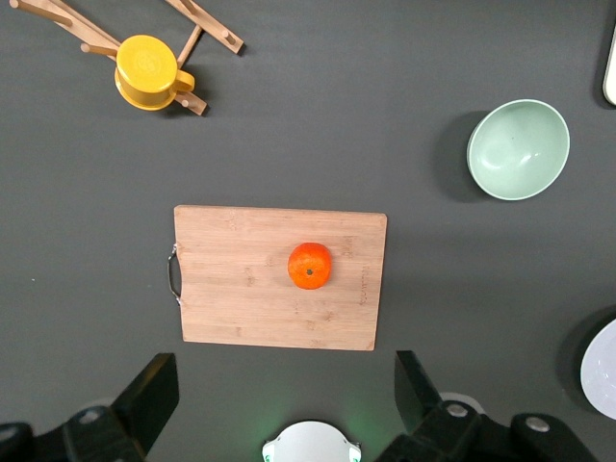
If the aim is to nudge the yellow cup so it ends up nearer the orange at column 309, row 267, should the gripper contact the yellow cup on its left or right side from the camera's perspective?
left

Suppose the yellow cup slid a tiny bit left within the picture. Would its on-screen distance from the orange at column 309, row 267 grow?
yes

